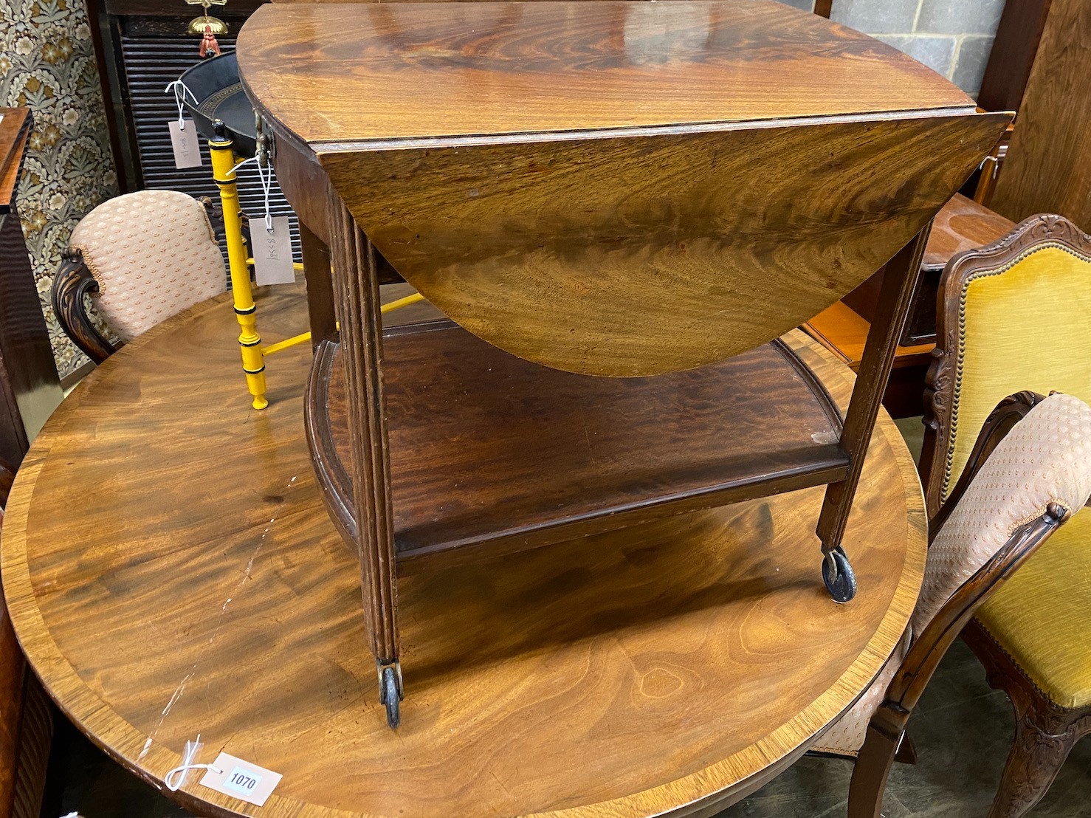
> Depth estimate for the yellow painted wooden stand, please. Report lengths in metres.
1.46 m.
> What is the direct line distance between the paper price tag near <241, 779> and the yellow painted wooden stand near <237, 265>? Report lengths in metres.
0.62 m.
